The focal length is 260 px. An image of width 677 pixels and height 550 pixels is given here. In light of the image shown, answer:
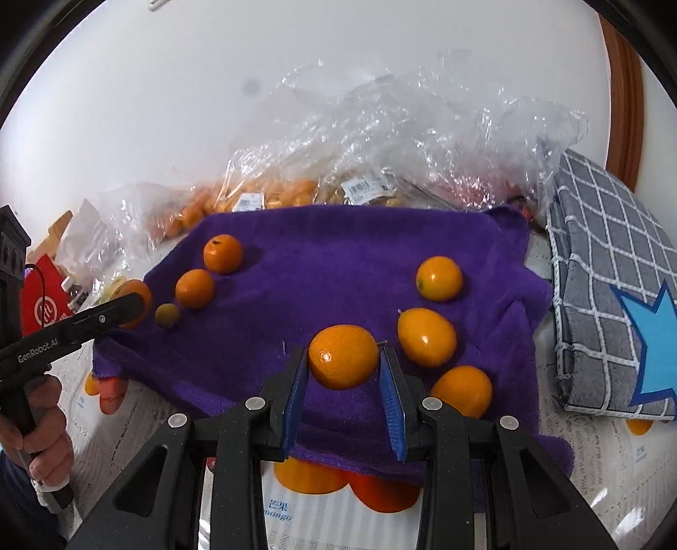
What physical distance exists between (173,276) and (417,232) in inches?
10.18

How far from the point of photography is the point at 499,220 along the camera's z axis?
0.21 metres

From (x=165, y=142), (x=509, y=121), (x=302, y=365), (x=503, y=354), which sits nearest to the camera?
(x=302, y=365)

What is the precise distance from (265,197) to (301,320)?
7.66 inches

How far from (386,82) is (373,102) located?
5.1cm

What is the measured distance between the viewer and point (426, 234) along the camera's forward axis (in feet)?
0.74

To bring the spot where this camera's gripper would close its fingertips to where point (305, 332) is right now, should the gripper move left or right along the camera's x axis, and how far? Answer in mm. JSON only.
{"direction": "left", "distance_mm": 29}

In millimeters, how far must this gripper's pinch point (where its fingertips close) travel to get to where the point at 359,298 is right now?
78

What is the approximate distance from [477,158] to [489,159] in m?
0.01

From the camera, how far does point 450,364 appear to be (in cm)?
14.6

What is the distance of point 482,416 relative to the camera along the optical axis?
0.375 ft

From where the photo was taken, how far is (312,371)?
112 mm

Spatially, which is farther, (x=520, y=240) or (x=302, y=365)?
(x=520, y=240)

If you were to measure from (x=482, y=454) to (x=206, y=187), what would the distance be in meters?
0.49

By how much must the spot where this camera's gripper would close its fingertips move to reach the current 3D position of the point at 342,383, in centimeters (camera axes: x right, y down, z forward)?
(-0.2, 0.5, -2.2)

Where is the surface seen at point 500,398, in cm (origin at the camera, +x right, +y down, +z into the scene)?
(8.4, 5.9, 11.2)

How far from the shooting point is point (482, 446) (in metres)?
0.06

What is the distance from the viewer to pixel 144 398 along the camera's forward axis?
0.16m

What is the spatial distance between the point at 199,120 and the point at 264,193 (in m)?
0.24

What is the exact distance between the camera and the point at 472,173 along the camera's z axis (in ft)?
0.77

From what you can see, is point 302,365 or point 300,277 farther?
point 300,277

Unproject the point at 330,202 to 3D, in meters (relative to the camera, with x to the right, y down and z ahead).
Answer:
(-0.015, -0.098, 0.288)

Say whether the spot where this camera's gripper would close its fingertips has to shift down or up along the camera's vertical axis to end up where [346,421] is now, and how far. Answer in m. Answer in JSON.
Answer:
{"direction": "down", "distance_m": 0.039}

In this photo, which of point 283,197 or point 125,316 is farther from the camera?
point 283,197

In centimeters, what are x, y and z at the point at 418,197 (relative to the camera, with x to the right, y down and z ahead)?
(7.8, -9.4, 25.2)

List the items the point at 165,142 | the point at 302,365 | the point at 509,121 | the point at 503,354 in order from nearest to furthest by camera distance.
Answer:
the point at 302,365
the point at 503,354
the point at 509,121
the point at 165,142

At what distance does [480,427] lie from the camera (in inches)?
2.63
